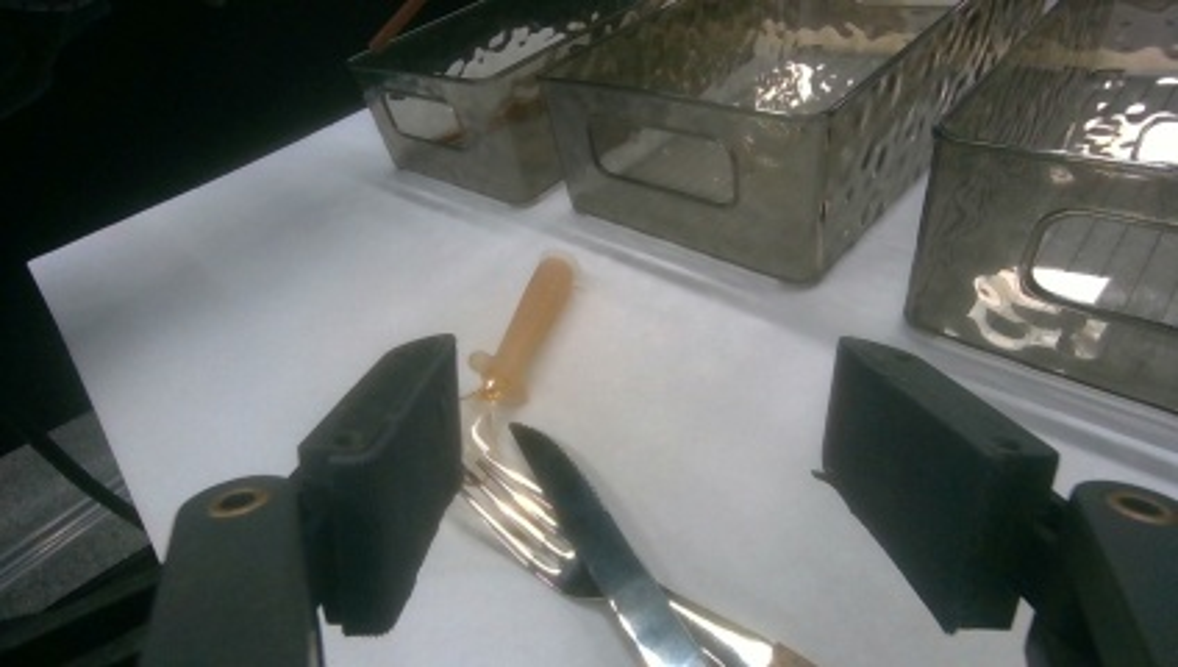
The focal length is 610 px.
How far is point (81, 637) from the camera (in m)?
0.214
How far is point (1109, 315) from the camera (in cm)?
17.0
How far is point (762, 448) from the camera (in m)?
0.203
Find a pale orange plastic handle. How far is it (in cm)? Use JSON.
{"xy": [501, 368], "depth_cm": 25.1}
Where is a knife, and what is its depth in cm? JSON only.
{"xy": [640, 604], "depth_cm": 17.1}
